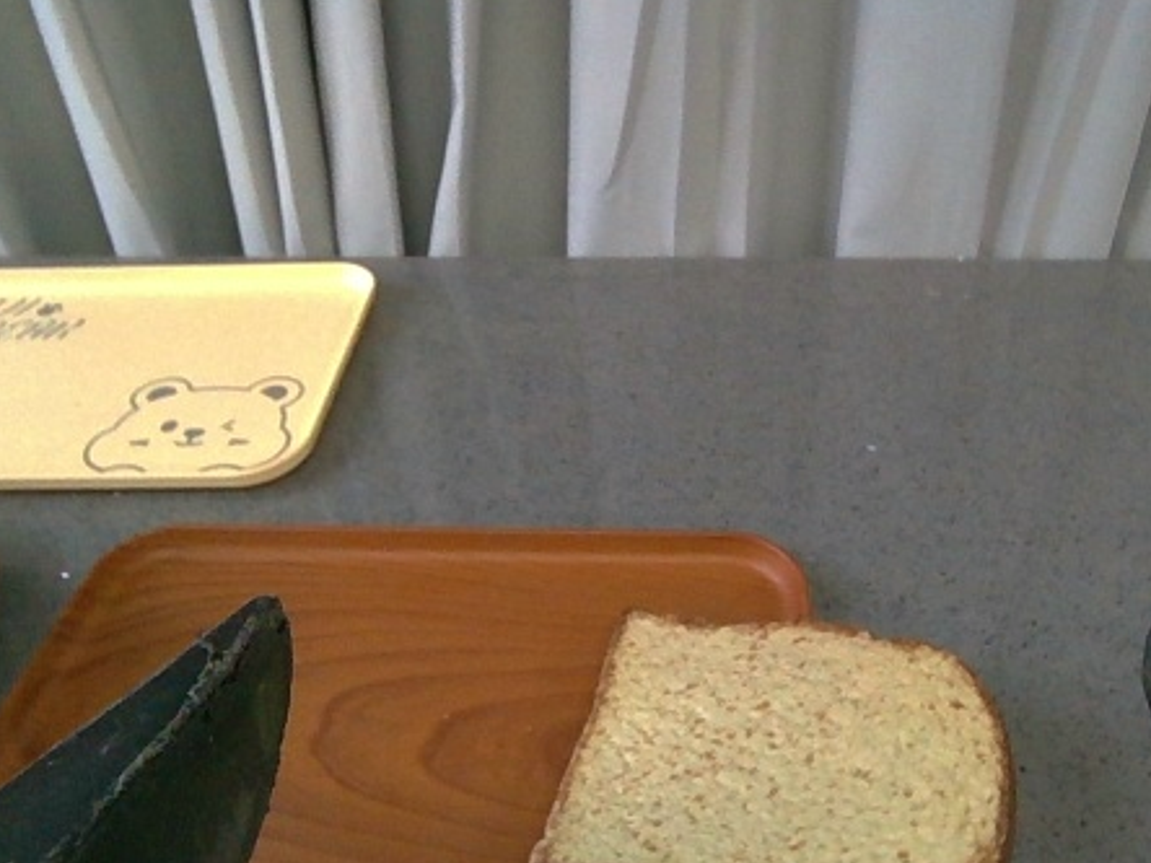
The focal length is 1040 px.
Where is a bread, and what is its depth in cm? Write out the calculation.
Pixel: (778, 781)
Opposite edges: (577, 751), (1013, 813)
Size in the image = sqrt((1013 - 577)**2 + (813 - 751)**2) = 440 px
Real size ~ 14.1 cm
Depth = focal length * real size / size in the image = 1040 * 14.1 / 440 = 33.3 cm
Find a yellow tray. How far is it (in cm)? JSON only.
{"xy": [89, 374], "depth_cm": 59.4}
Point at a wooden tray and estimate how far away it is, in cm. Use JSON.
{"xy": [452, 646], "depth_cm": 41.6}
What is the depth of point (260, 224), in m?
0.702
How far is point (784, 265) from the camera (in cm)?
70.1
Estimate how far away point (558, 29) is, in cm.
64.0
